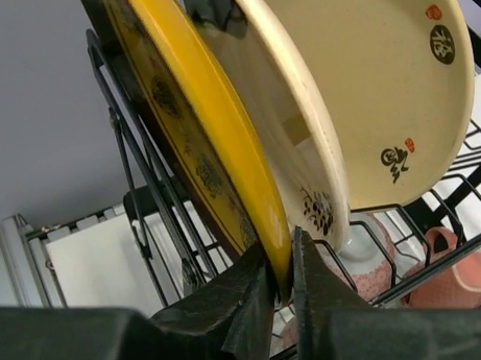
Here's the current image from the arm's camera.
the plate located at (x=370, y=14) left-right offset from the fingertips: right 1.6in
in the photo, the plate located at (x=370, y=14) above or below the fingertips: above
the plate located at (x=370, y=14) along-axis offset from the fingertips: 4.5in
